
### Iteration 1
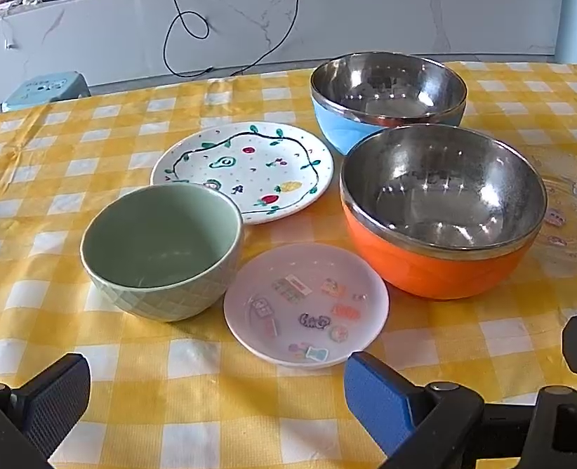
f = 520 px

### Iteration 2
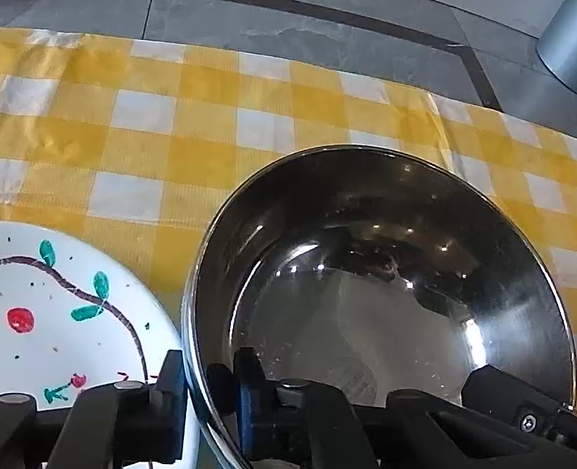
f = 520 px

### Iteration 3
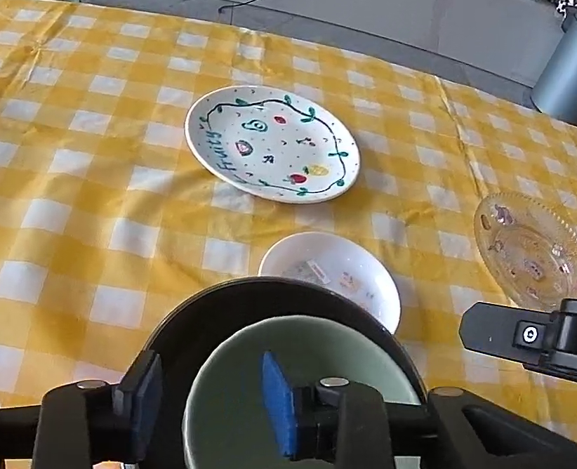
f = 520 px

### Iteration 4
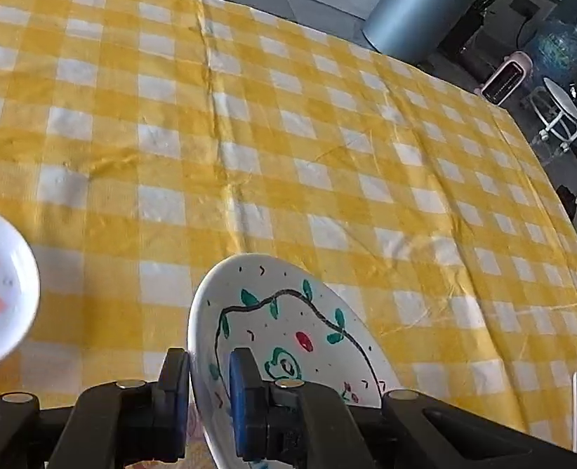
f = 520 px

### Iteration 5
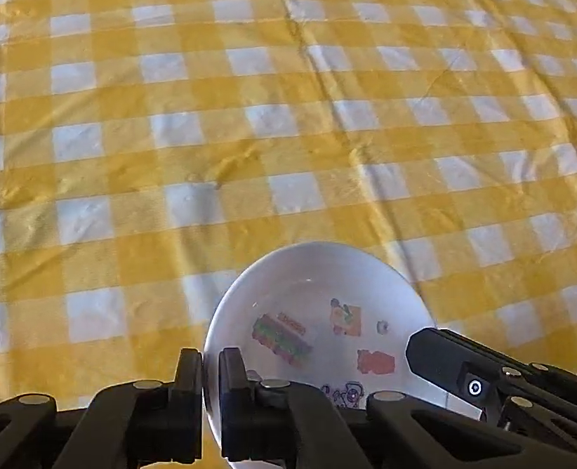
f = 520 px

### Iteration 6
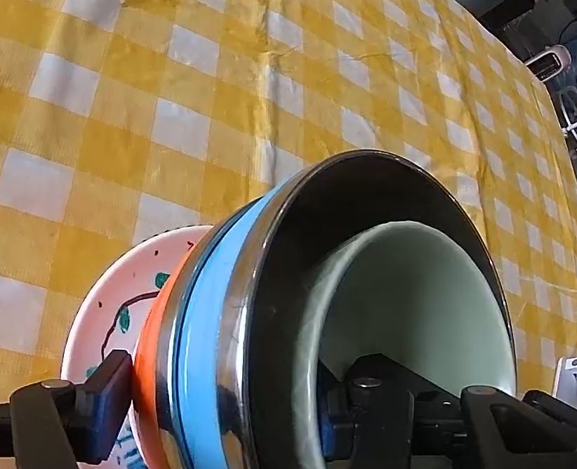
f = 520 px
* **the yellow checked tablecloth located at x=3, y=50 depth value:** 20.4 centimetres
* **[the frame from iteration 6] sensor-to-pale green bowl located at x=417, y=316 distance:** 16.5 centimetres
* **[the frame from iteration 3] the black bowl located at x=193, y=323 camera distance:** 19.0 centimetres
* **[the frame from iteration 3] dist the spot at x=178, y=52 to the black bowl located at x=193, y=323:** 37.9 centimetres
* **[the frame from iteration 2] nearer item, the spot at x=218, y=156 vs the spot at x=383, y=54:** the spot at x=218, y=156
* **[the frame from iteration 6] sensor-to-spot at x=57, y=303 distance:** 18.8 centimetres
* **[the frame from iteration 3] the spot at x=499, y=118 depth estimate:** 59.9 centimetres
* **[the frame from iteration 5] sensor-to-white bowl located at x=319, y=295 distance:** 18.5 centimetres
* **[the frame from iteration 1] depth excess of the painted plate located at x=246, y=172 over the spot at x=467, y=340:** 12.8 centimetres
